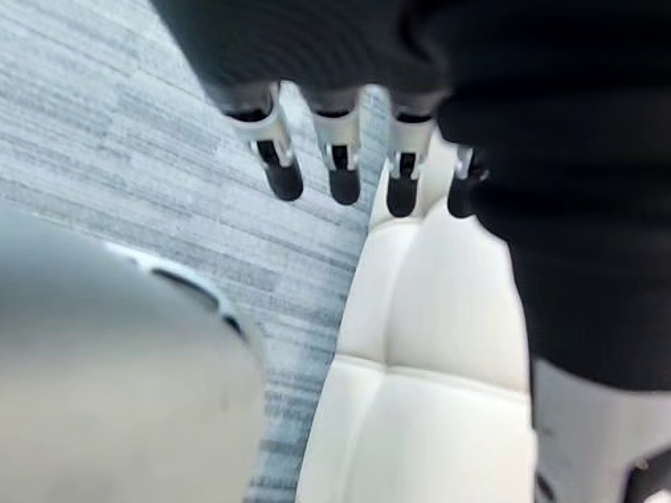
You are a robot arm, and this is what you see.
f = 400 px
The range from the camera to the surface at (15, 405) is 0.137 meters.
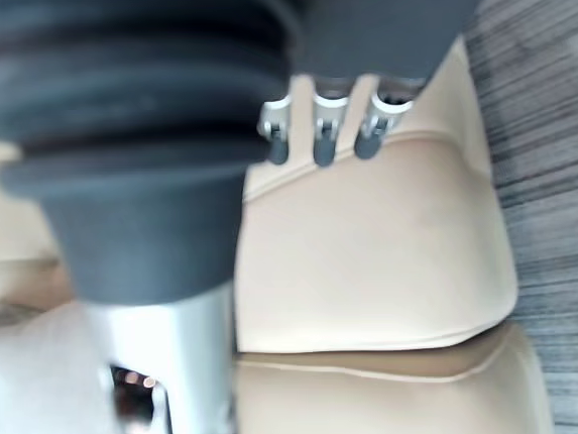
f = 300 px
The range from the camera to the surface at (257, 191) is 0.363 meters.
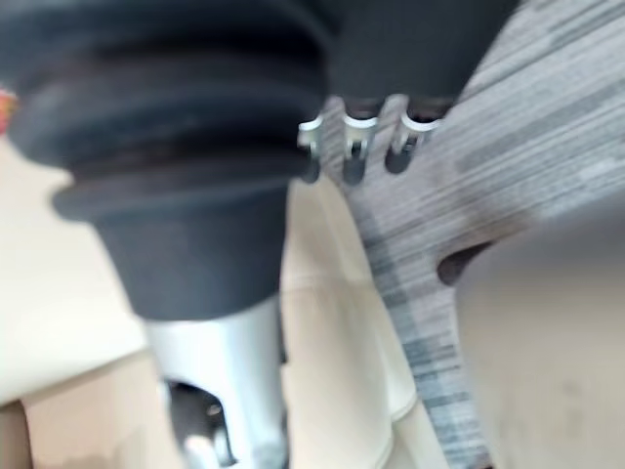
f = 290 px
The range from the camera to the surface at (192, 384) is 0.052 meters.
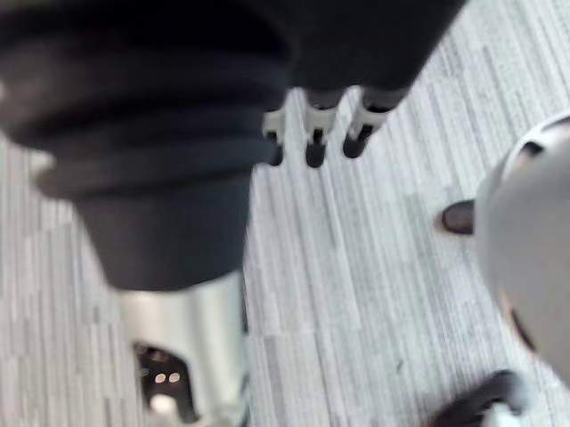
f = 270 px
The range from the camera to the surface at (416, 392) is 0.485 meters.
